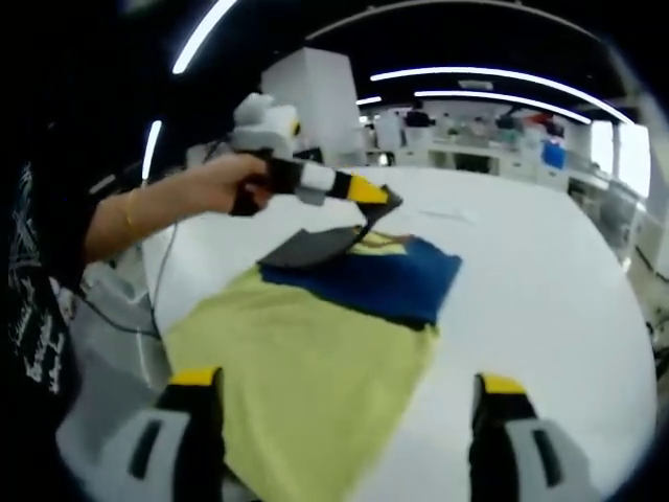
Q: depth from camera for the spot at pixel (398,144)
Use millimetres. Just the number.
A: 2171
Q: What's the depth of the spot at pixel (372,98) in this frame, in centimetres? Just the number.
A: 453.7
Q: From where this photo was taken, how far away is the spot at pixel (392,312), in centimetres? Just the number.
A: 25.4
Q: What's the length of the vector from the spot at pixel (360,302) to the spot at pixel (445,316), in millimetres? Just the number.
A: 109
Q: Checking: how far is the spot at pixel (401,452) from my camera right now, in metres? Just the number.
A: 0.127
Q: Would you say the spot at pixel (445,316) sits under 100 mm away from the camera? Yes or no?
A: No.
